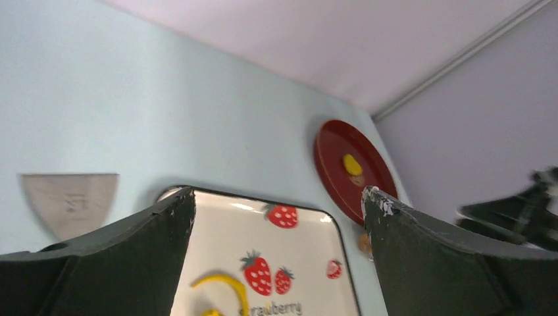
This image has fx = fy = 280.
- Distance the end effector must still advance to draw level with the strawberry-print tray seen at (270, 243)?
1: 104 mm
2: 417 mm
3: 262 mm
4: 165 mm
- 1
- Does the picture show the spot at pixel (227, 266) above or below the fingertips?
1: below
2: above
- 1
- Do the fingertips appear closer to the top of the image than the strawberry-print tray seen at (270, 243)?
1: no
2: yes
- 2
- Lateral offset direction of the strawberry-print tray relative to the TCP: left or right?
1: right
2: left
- 2
